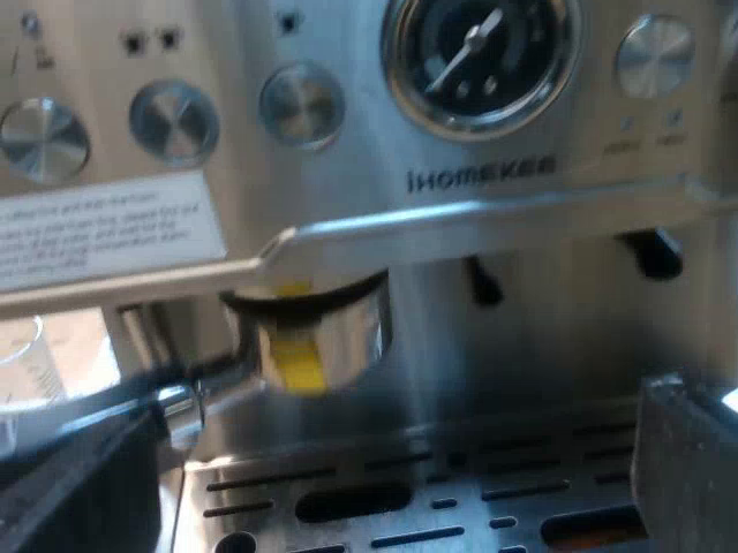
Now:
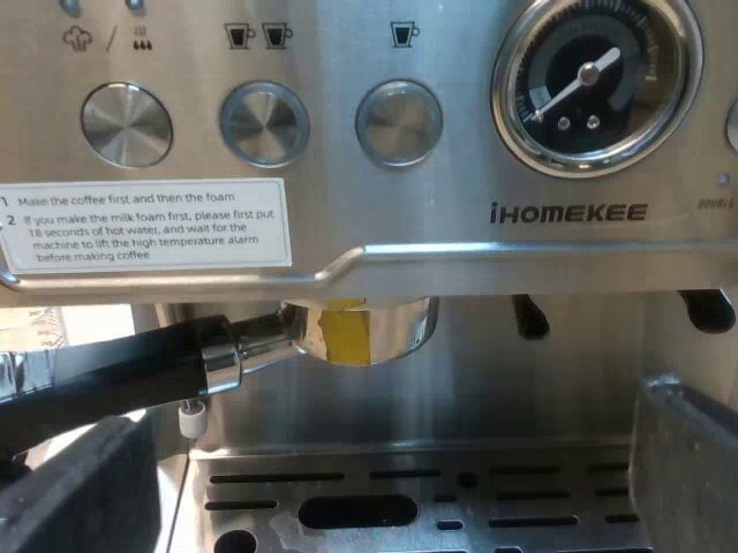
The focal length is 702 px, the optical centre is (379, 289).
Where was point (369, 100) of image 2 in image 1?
[269, 88]
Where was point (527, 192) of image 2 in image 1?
[439, 158]
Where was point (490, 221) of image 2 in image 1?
[408, 190]
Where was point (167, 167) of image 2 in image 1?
[89, 175]
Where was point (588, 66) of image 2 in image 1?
[474, 31]
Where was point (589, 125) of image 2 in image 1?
[488, 86]
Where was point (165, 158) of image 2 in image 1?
[85, 167]
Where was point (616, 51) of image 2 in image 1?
[498, 12]
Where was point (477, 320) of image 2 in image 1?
[447, 301]
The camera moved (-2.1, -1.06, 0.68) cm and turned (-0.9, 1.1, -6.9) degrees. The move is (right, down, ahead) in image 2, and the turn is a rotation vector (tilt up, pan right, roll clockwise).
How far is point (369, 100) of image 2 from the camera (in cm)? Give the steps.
Same point in image 1: (269, 88)
Lens distortion: small
Corrected for the turn = (269, 88) rotated by (0.9, -1.1, 6.9) degrees = (280, 63)
Shift in x = 280 - 369 = -89 px
Pixels from centre = 280 - 379 = -99 px
Depth = (focal length × move right - pixels from centre × move ahead) / shift = (702 × (-2.1) - (-99) × 0.68) / (-89) = (-1474.2 - (-67.32)) / (-89) = -1406.88 / (-89) = 15.8 cm
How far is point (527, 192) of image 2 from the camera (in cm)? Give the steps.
Same point in image 1: (439, 158)
Lens distortion: small
Corrected for the turn = (439, 158) rotated by (0.9, -1.1, 6.9) degrees = (442, 154)
Shift in x = 442 - 527 = -85 px
Pixels from centre = 442 - 379 = 63 px
Depth = (focal length × move right - pixels from centre × move ahead) / shift = (702 × (-2.1) - 63 × 0.68) / (-85) = (-1474.2 - 42.84) / (-85) = -1517.04 / (-85) = 17.8 cm
